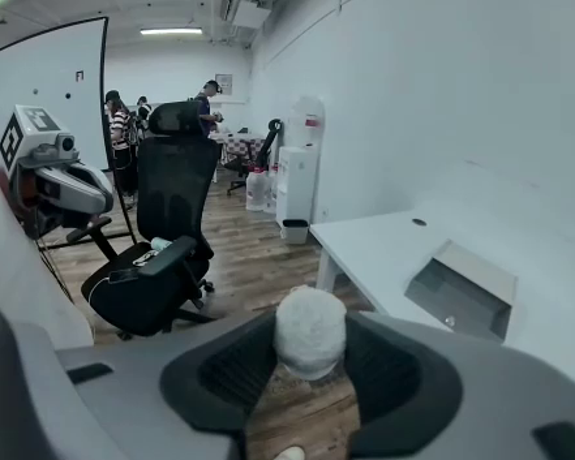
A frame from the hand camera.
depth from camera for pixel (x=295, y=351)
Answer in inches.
3.5 in
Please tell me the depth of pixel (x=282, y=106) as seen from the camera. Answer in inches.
87.0 in
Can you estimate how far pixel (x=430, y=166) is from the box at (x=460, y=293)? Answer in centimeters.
61.2 cm
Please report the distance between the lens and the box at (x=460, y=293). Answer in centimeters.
37.2 cm
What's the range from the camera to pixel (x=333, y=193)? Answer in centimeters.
148.6 cm
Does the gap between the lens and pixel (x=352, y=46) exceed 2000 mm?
no
